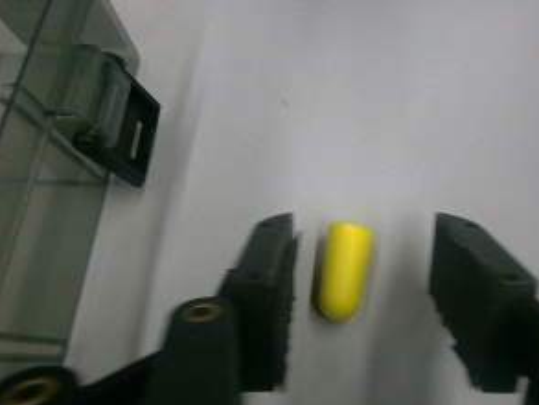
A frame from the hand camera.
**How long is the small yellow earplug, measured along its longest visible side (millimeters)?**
25 mm

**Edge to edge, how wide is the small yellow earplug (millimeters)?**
11 mm

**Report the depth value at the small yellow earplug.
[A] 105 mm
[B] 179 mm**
[A]

